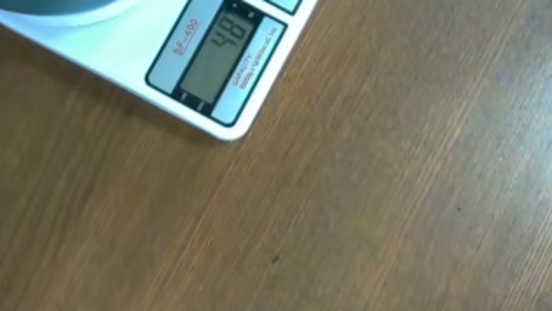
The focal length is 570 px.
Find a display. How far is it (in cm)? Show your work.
Position in the image: (227, 37)
Opposite edges: (195, 95), (240, 16)
Span in the image = √((240 − 195)² + (95 − 16)²) = 91 px
Real span ≈ 5.2 cm
Distance = focal length × real span / span in the image = 570 × 5.2 / 91 = 32.6 cm
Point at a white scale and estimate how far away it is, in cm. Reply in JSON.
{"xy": [193, 46], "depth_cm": 31.5}
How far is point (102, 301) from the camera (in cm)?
31.5
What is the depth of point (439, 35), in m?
0.330
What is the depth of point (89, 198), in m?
0.324
